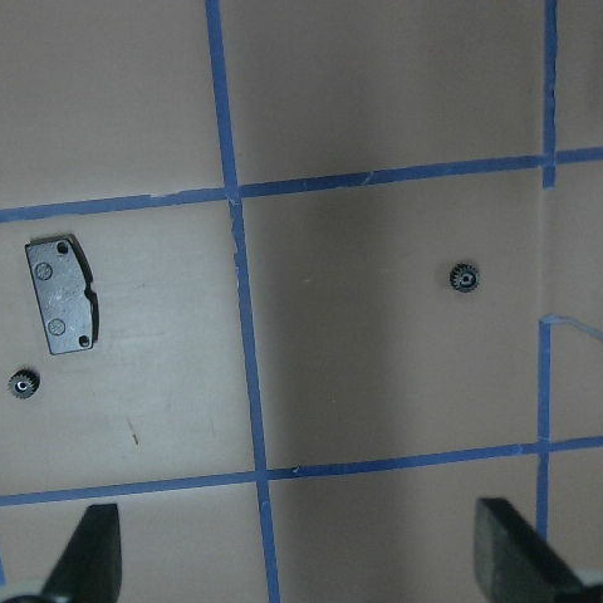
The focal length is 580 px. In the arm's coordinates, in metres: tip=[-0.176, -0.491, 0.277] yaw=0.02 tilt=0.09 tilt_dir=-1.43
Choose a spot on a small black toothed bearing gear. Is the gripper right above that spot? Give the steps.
Small black toothed bearing gear: at (23, 383)
Spot straight below the gripper: (262, 297)
Gap right in the image ≈ -0.194 m
Gap up in the image ≈ -0.066 m
Image right, in the arm's axes = (cos(yaw), sin(yaw)) = (cos(0.02), sin(0.02)) = (1.000, 0.020)
Image up, in the arm's axes = (-sin(yaw), cos(yaw)) = (-0.020, 1.000)
Move = gap right * image right + gap up * image up = -0.194 * (1.000, 0.020) + (-0.066) * (-0.020, 1.000) = (-0.193, -0.070) m
New position = tip + move = (-0.176, -0.491) + (-0.193, -0.070) = (-0.369, -0.561) m
Distance to move = sqrt((-0.193)^2 + (-0.070)^2) = 0.205 m
Lined up (within 0.02 m)? 0.205 >= 0.02, so no
